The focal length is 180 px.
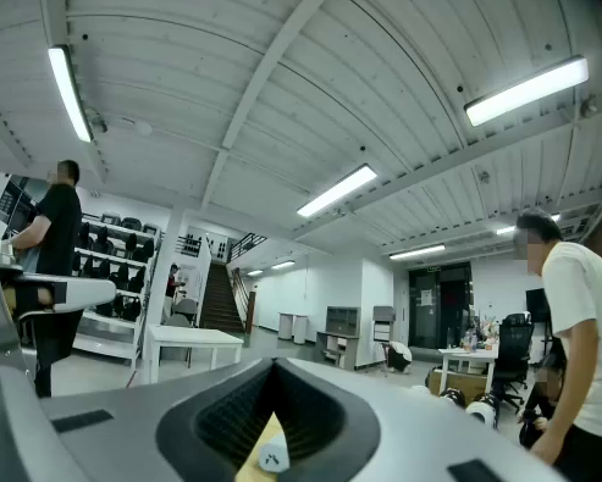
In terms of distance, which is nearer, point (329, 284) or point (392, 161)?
point (392, 161)

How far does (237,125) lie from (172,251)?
2.339 m

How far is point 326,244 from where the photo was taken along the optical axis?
483.9 cm

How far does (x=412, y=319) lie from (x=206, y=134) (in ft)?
21.459

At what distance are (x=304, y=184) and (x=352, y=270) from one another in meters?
2.368

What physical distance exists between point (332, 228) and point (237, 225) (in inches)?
78.83

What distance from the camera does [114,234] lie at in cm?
192.2

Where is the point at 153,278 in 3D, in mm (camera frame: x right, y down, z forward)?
(-2423, 565, 2417)

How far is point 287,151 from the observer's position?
221.1 centimetres

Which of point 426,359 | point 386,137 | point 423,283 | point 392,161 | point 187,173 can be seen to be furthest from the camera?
point 423,283

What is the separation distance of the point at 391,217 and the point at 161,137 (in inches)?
151.44

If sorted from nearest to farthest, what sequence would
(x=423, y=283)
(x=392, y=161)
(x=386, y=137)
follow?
1. (x=386, y=137)
2. (x=392, y=161)
3. (x=423, y=283)

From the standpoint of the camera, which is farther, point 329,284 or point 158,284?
point 329,284

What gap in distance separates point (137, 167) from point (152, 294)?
2.122 metres

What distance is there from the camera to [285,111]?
1.706m

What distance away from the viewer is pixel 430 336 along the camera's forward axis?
4.400 m

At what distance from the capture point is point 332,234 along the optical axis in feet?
14.083

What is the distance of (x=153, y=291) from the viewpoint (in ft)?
7.773

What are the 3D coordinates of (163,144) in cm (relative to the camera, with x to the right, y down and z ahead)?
(-175.6, -135.3, 194.4)

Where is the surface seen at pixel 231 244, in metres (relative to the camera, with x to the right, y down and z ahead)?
(-2.353, 0.092, 5.984)

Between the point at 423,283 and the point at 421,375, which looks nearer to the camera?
the point at 421,375

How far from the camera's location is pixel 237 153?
214.9 centimetres

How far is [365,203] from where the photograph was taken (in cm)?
280.0
